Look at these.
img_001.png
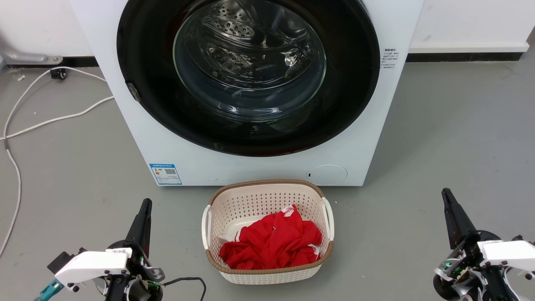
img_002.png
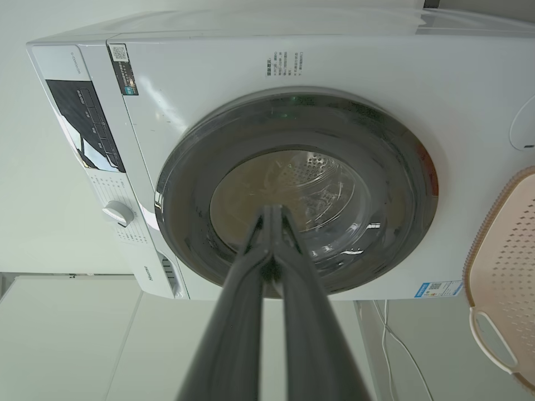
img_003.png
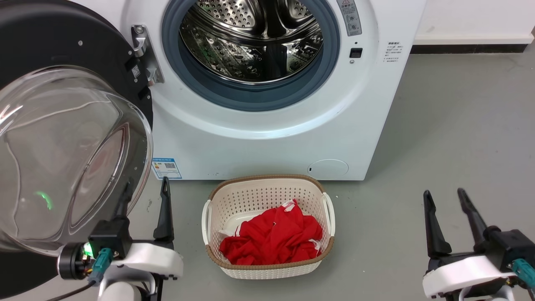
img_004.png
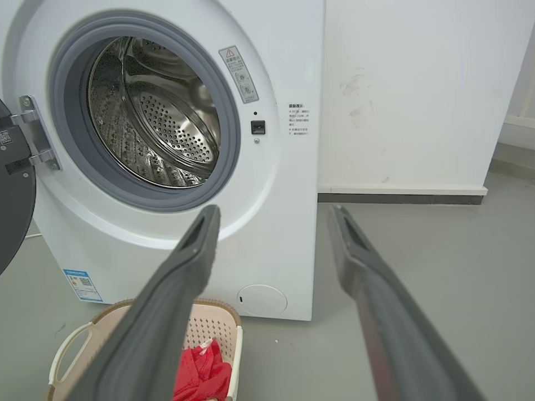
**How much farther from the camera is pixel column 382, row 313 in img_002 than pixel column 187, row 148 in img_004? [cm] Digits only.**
42.8

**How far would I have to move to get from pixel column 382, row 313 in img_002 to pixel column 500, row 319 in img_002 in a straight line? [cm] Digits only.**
90.6

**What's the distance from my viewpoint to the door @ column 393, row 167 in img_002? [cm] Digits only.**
41.3

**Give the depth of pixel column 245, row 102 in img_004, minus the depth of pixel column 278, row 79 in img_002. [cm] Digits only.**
5.6

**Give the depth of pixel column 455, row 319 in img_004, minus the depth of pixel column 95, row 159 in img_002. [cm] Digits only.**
19.5

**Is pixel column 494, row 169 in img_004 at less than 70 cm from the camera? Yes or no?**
no

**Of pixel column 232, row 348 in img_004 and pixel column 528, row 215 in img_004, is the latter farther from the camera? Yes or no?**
yes

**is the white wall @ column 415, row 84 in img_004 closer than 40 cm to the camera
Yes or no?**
no

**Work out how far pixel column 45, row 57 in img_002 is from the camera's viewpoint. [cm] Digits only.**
35.8

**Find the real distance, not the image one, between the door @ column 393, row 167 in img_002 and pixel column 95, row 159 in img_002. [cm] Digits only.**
47.6

